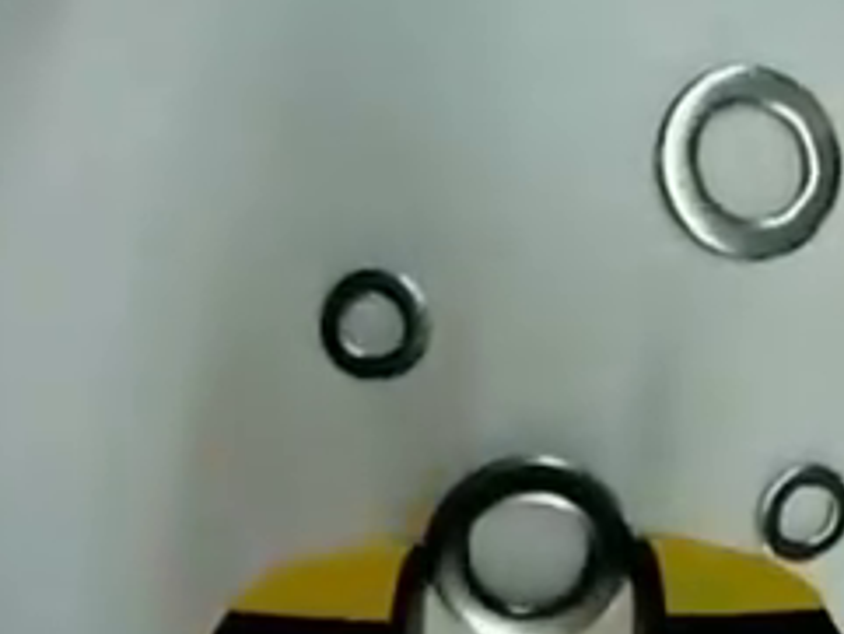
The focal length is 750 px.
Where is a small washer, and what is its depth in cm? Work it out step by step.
Location: (365, 288)
Edge pixels: (320, 324), (429, 324)
Size in pixels = 429 - 320 = 109 px
True size ≈ 1.9 cm
Distance = focal length · true size / size in pixels = 750 · 1.9 / 109 = 13.1 cm
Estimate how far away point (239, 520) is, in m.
0.12
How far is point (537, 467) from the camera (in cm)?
12.2
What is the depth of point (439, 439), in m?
0.13
